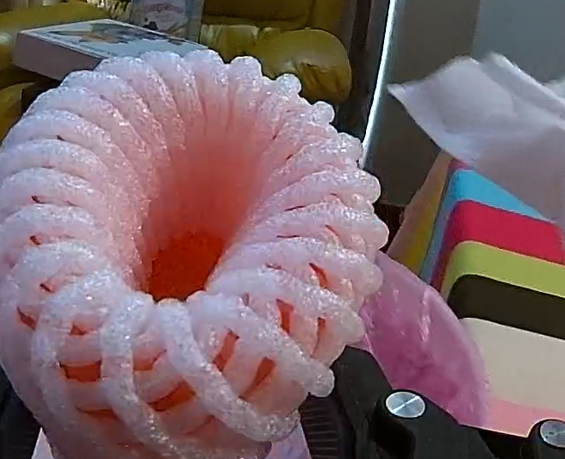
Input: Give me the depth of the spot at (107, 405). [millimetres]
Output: That's 63 millimetres.
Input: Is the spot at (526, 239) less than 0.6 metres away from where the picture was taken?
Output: yes
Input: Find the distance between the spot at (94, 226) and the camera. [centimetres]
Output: Roughly 7.4 centimetres from the viewpoint.
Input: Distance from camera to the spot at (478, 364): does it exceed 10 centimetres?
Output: yes
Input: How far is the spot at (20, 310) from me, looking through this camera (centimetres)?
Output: Looks like 6.4 centimetres.
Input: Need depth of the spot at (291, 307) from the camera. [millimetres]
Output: I'd estimate 74 millimetres.
